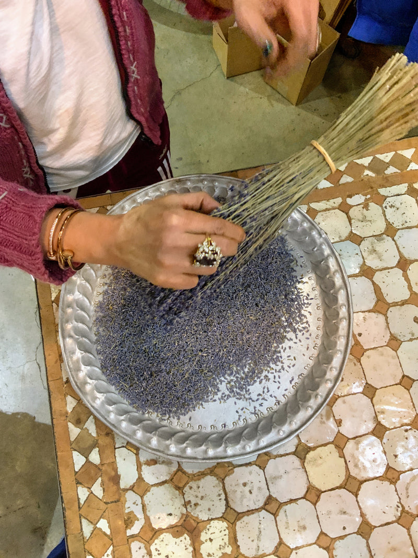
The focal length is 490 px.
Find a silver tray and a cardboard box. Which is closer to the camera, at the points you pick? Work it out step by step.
Silver tray: pixel (217, 416), depth ≈ 63.5 cm
Cardboard box: pixel (309, 69), depth ≈ 108.3 cm
Compare the depths: 63.5 < 108.3
Closer: silver tray
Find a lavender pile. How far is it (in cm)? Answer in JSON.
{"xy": [197, 335], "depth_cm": 65.2}
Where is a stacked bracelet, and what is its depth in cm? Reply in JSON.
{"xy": [60, 250], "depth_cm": 51.8}
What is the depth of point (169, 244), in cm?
50.3
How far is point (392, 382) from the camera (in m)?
0.691
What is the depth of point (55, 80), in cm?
54.9
